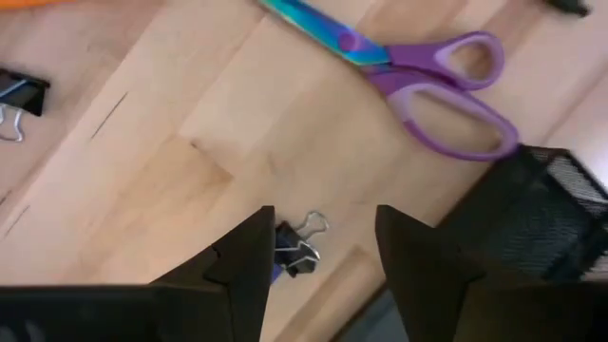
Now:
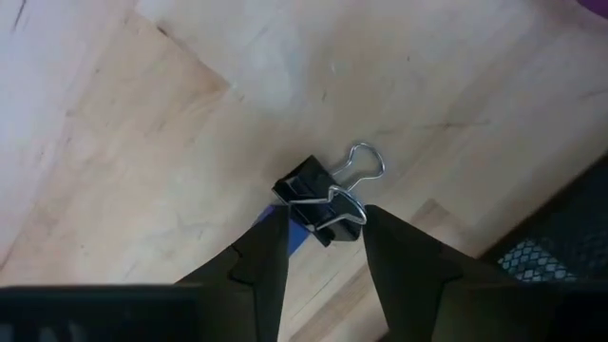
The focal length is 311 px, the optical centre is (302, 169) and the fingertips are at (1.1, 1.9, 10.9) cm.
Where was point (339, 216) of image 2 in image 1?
[303, 257]
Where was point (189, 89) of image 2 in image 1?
[207, 180]
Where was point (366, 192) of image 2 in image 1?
[317, 242]
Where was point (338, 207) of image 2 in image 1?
[302, 252]
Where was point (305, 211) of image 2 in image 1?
[281, 255]
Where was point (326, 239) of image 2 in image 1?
[293, 273]
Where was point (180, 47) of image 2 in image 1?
[203, 155]
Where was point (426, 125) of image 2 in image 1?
[351, 202]
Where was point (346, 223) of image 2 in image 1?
[307, 262]
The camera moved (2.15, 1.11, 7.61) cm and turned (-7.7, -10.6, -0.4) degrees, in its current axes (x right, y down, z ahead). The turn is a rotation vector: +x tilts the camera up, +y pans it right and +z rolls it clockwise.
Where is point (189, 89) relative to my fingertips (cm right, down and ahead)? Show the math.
In image 1: (207, 180)
Lens distortion: small
Without the rotation = (207, 180) rotated by (7.7, 10.6, 0.4) degrees = (267, 138)
Disparity in x = 267 - 189 = 78 px
Pixels from centre = 267 - 302 = -35 px
Depth = (focal length * move right - pixels from centre * move ahead) / disparity = (311 * 2.15 - (-35) * 7.61) / 78 = (668.65 - (-266.35)) / 78 = 935 / 78 = 12.0 cm
Right of the camera = (x - centre x) * depth / focal length = (189 - 302) * 12.0 / 311 = -4.4 cm
Down from the camera = (y - centre y) * depth / focal length = (89 - 169) * 12.0 / 311 = -3.1 cm
Offset = (right, down, depth) - fingertips = (-4.4, -3.1, 12.0) - (1.1, 1.9, 10.9) = (-5.5, -5.0, 1.1) cm
Would closing now pinch that exact spot? no
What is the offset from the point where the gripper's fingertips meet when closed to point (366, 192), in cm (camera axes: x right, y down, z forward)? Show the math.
In image 1: (317, 242)
Lens distortion: small
Without the rotation = (317, 242) rotated by (7.7, 10.6, 0.4) degrees = (375, 201)
Disparity in x = 375 - 366 = 9 px, too small to triangulate
Depth ≈ 12.5 cm
Right of the camera = (x - centre x) * depth / focal length = (366 - 302) * 12.5 / 311 = 2.6 cm
Down from the camera = (y - centre y) * depth / focal length = (192 - 169) * 12.5 / 311 = 0.9 cm
Offset = (right, down, depth) - fingertips = (2.6, 0.9, 12.5) - (1.1, 1.9, 10.9) = (1.5, -1.0, 1.6) cm
Would closing now pinch that exact spot? no
